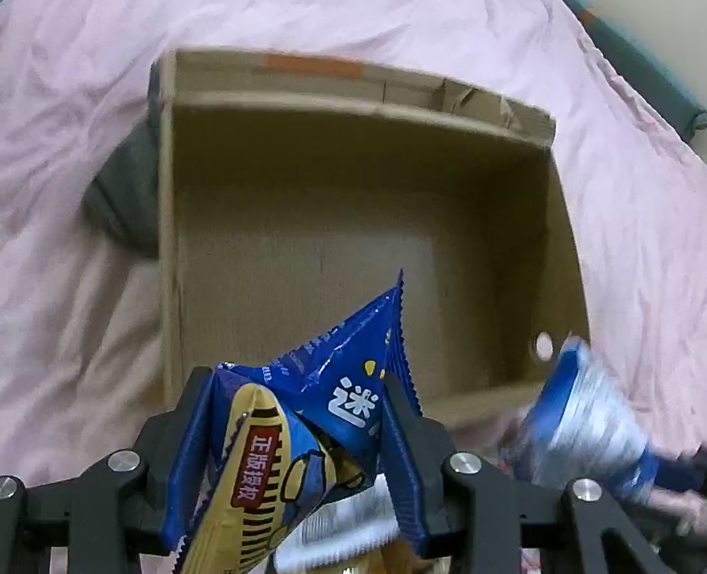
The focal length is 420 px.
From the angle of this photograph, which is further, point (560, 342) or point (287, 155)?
point (560, 342)

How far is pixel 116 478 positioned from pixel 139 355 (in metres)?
0.22

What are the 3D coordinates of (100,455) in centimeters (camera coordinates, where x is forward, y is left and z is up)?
(21.0, 15.0, -10.5)

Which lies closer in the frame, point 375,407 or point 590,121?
point 375,407

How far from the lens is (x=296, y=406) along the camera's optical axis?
0.324 ft

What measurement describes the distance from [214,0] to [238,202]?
0.48 meters

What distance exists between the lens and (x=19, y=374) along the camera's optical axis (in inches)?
8.54

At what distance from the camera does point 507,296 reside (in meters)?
0.36

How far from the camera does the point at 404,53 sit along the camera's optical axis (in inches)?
23.40

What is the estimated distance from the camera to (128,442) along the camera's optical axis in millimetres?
221

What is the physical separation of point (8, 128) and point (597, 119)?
0.97 m

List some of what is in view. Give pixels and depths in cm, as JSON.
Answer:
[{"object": "cardboard box", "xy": [359, 218], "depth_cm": 33.5}]

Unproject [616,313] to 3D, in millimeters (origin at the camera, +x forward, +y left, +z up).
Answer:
(434, -315, -33)

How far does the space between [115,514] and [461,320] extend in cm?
32.1

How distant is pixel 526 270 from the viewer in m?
0.34

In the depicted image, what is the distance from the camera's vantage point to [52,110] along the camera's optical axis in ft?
1.00

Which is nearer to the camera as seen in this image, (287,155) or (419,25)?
(287,155)

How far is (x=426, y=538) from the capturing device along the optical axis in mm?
67
